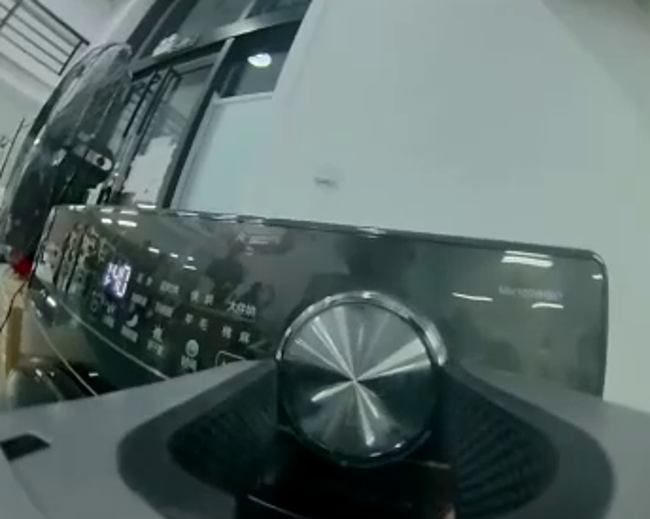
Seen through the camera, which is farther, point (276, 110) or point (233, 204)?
point (233, 204)

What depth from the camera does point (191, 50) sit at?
2.06m

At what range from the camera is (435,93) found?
89.9cm

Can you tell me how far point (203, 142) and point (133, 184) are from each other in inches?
29.59

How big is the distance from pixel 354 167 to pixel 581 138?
0.81m

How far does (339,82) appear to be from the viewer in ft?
3.53

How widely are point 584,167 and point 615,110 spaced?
302 mm

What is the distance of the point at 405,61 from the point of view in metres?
0.97

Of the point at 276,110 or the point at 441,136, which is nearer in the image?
the point at 441,136

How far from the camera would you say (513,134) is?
0.77 meters

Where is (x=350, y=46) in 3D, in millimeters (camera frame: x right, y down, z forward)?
(93, -975, 1093)

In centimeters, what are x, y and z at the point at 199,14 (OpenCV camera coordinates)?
(-159.0, -282.0, 256.6)

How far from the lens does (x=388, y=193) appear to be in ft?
3.01

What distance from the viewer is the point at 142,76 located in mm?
2439

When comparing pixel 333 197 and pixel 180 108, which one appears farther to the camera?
pixel 180 108

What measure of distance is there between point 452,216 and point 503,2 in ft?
3.60

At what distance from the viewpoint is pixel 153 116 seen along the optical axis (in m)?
2.18

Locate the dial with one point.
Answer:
(361, 376)
